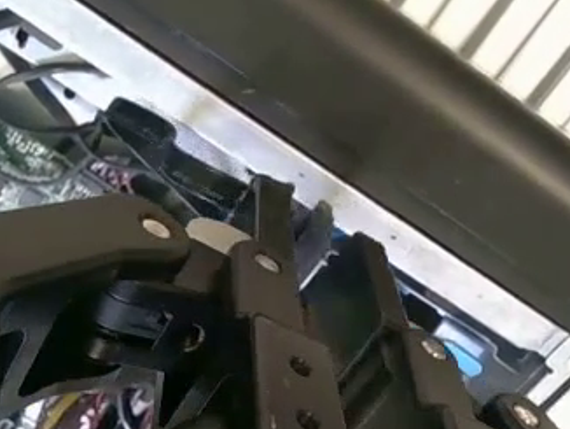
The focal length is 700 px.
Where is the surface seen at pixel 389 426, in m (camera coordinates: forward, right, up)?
(0.111, 0.017, -0.035)

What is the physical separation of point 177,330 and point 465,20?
0.24 metres

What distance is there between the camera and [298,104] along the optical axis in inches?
6.50

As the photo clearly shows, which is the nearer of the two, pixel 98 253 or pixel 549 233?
pixel 98 253

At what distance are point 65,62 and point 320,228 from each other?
12.0 centimetres

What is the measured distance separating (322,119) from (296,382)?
8.9cm

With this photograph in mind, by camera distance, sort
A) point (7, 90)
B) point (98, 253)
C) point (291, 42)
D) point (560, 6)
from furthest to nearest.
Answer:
1. point (7, 90)
2. point (560, 6)
3. point (291, 42)
4. point (98, 253)

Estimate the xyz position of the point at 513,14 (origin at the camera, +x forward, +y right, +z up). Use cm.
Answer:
(30.7, 9.9, 8.6)

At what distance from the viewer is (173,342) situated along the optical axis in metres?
0.11

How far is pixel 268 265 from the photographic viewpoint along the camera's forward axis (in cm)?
12.1

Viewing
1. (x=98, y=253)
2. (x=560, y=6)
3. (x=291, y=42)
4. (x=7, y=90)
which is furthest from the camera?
(x=7, y=90)

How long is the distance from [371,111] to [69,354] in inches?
3.60

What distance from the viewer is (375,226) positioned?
0.573 ft

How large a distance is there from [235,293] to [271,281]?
0.01 metres

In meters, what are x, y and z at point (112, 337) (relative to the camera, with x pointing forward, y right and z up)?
(0.109, -0.027, -0.019)

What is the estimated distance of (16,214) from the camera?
0.319 feet

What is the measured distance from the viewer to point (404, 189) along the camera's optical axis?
17.0 cm

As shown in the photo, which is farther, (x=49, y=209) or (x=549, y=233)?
(x=549, y=233)

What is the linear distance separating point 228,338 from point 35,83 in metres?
0.27

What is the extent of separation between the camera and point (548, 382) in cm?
18.5

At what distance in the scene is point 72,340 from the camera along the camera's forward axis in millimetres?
106

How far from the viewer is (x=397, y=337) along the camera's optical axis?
0.13 m

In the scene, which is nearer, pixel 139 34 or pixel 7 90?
pixel 139 34
